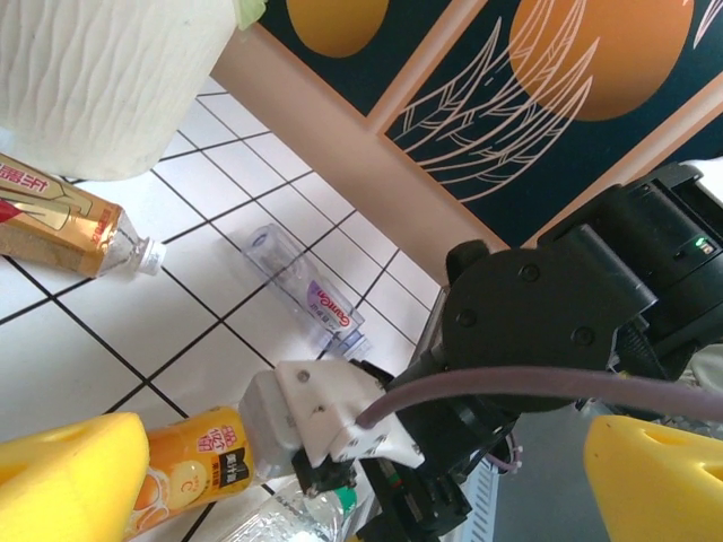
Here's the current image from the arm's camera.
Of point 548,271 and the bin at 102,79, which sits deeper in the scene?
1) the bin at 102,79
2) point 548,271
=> 1) the bin at 102,79
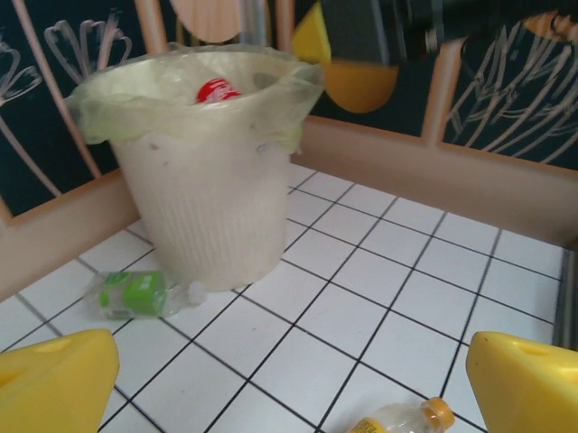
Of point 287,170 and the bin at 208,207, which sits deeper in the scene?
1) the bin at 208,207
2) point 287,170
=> 2) point 287,170
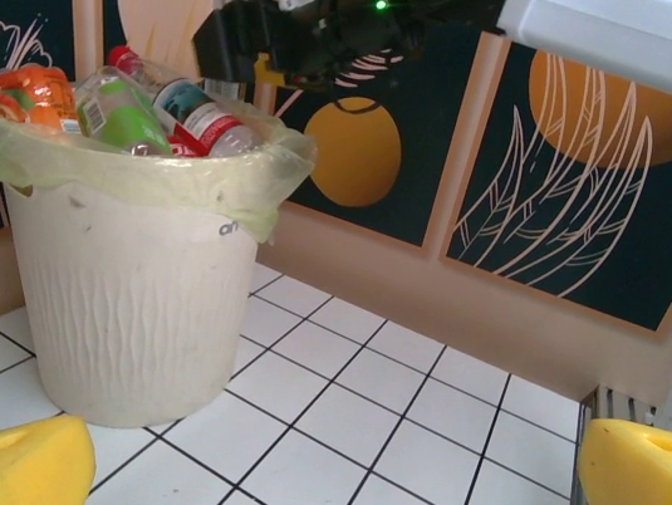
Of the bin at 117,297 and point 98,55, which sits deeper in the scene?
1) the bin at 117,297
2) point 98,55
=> 2) point 98,55
